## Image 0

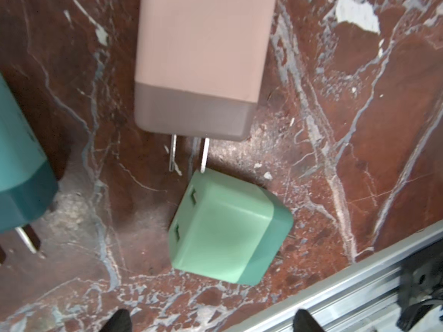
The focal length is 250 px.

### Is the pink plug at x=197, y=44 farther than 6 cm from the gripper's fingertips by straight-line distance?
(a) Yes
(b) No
(a)

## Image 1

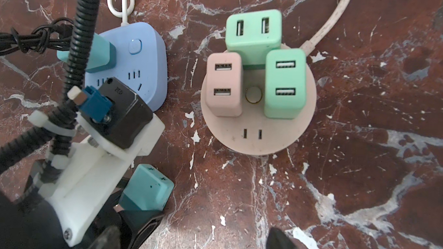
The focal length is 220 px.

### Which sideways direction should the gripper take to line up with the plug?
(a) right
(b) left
(a)

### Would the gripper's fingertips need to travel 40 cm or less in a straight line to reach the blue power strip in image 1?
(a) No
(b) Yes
(b)

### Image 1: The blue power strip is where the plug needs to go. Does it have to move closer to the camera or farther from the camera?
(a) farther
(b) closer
(a)

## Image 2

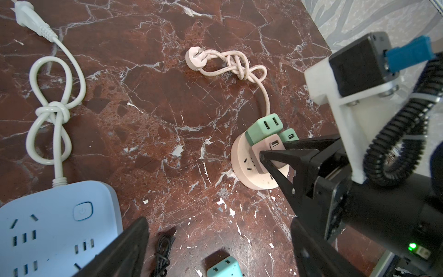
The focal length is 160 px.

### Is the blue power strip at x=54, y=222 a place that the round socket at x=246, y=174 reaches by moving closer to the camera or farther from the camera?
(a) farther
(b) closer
(b)

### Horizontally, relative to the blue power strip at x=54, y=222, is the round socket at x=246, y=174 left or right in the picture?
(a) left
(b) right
(b)

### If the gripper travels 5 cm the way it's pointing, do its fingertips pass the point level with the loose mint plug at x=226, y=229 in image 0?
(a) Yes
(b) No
(a)

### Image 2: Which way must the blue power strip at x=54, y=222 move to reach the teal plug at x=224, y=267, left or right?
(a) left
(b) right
(b)

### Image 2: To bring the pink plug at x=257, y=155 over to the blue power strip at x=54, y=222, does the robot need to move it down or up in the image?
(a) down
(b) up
(a)

